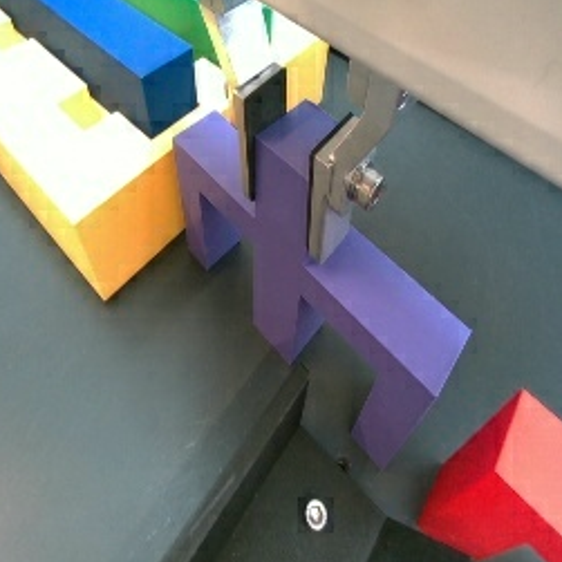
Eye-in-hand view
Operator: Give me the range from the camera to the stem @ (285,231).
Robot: 15.1 centimetres
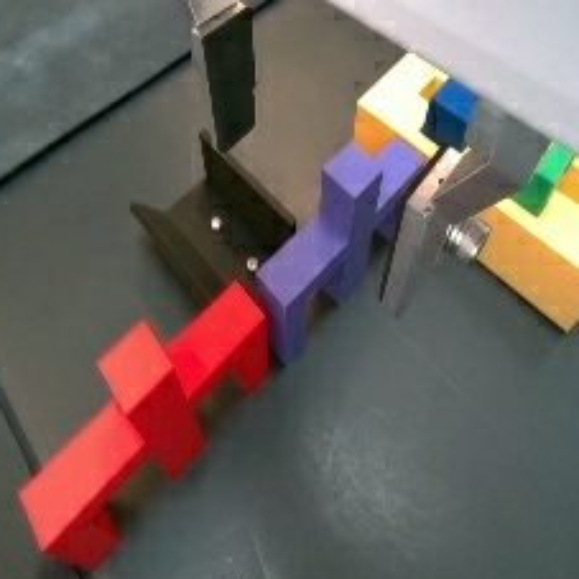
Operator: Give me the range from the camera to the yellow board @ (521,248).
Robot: 32.2 centimetres
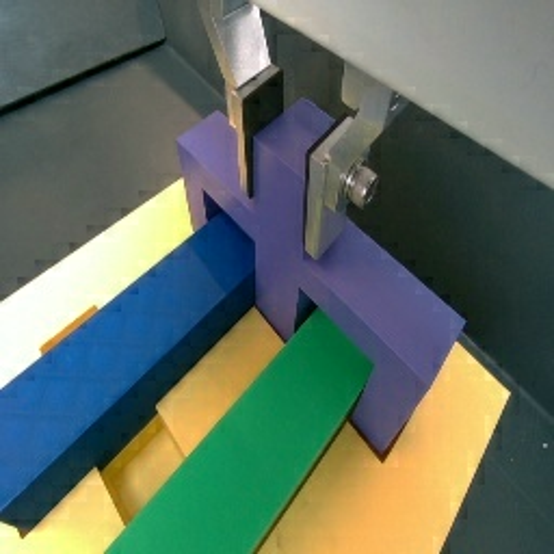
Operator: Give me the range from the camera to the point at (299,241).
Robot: 14.2 centimetres
